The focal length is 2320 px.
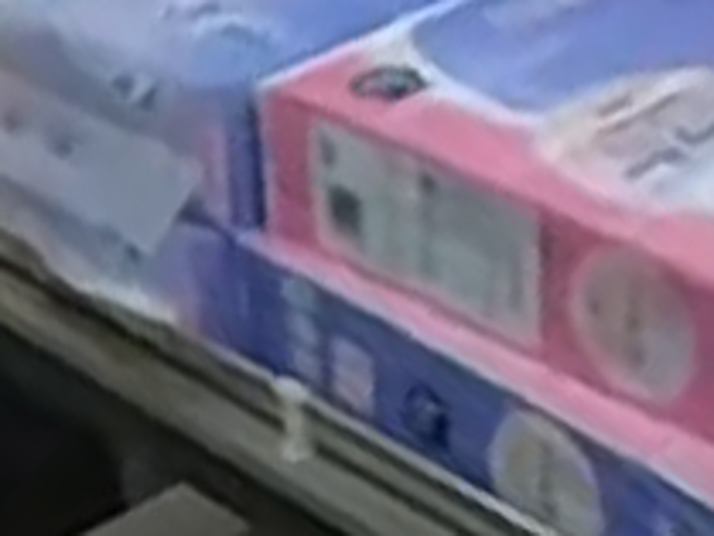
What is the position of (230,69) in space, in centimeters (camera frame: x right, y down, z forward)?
(-6.6, -10.4, 123.4)

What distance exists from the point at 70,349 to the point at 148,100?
0.174 meters

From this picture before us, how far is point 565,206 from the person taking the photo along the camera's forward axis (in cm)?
107.8

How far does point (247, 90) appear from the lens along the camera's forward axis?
120.8cm

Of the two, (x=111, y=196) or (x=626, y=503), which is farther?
(x=111, y=196)

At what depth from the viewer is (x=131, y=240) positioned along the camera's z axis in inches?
49.93

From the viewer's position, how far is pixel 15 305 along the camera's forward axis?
4.462ft

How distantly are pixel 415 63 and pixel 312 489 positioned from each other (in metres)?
0.226

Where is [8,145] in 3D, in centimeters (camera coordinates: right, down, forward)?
(-19.8, -7.0, 133.5)

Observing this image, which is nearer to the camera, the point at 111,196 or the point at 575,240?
the point at 575,240

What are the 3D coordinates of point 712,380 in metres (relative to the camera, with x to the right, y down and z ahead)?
(0.158, 0.050, 1.023)

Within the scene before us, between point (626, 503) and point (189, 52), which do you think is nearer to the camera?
point (626, 503)

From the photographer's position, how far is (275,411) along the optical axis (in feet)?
3.971

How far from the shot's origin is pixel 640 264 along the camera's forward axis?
103.4cm

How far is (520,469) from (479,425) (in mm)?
38

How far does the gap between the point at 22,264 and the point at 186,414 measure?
172 mm

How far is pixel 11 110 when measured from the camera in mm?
1326

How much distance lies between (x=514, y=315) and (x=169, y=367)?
0.807 ft

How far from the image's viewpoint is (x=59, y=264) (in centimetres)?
131.4

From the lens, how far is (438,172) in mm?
1111

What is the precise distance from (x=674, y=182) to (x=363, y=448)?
20.9cm
